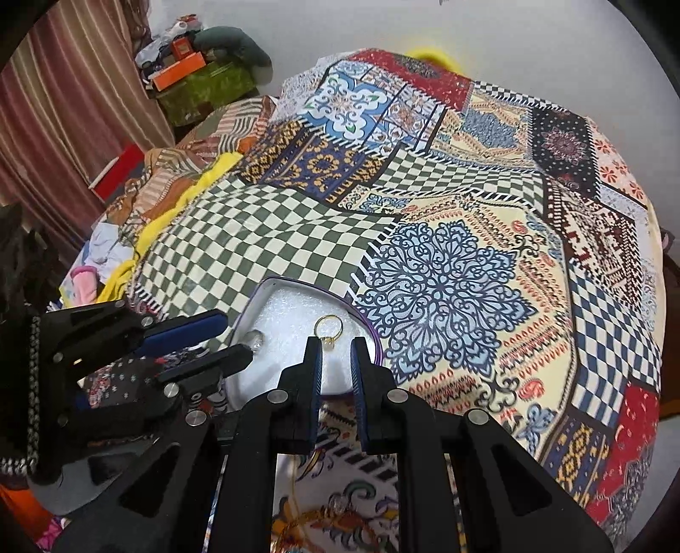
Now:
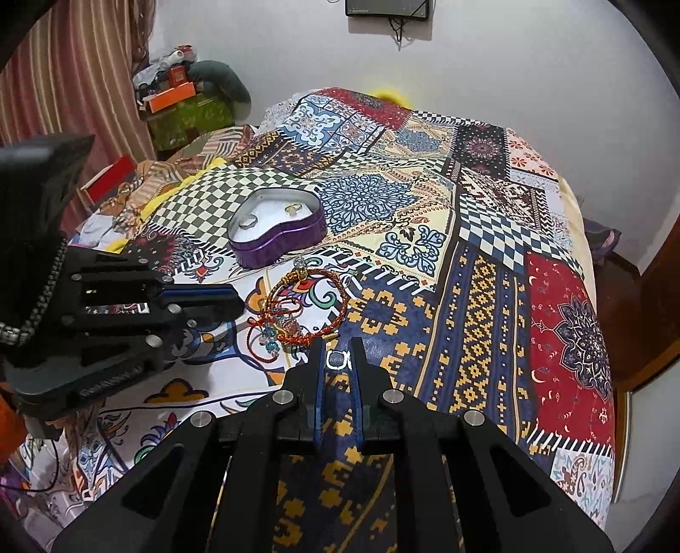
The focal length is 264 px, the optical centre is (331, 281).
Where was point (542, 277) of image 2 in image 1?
[629, 423]
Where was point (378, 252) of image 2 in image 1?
hidden
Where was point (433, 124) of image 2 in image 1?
[502, 102]
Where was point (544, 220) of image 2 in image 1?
[634, 273]
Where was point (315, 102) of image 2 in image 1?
[349, 72]
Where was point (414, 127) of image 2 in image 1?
[480, 106]
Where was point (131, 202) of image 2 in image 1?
[138, 205]
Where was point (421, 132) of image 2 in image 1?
[490, 115]
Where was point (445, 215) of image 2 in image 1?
[564, 368]
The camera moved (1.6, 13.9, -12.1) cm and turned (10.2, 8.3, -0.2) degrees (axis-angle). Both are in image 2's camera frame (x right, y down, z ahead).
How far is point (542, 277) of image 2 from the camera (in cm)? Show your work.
Match in image 1: (629, 423)
Lens distortion: too large to triangulate
Estimated depth ≈ 21.0 cm
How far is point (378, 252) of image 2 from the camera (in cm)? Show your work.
Match in image 1: hidden, so can't triangulate
Estimated depth ≈ 21.4 cm
